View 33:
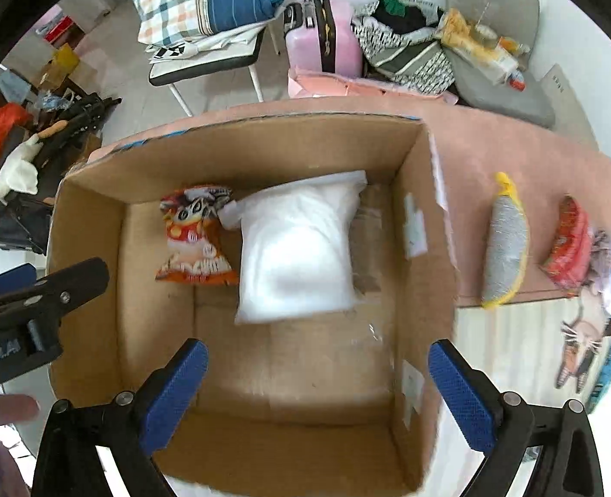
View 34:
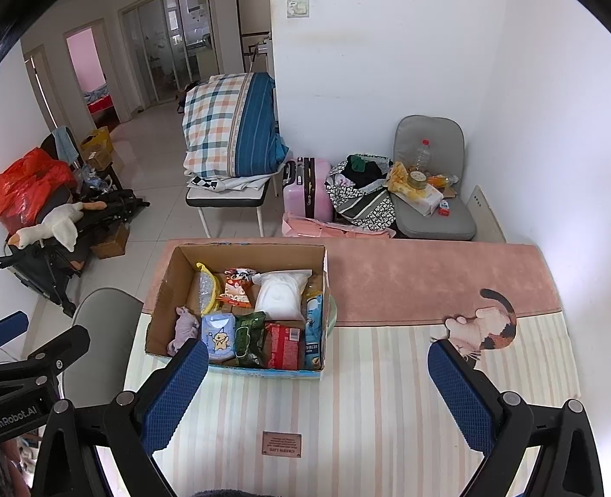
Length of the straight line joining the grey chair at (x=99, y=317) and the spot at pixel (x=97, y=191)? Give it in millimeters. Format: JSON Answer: {"value_mm": 1667}
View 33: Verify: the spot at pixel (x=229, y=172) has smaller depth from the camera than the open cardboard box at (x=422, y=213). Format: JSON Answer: {"value": false}
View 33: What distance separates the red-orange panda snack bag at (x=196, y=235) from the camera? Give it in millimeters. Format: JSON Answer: {"value_mm": 216}
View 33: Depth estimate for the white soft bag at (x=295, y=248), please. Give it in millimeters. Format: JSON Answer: {"value_mm": 188}
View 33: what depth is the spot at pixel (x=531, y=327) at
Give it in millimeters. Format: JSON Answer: {"value_mm": 213}
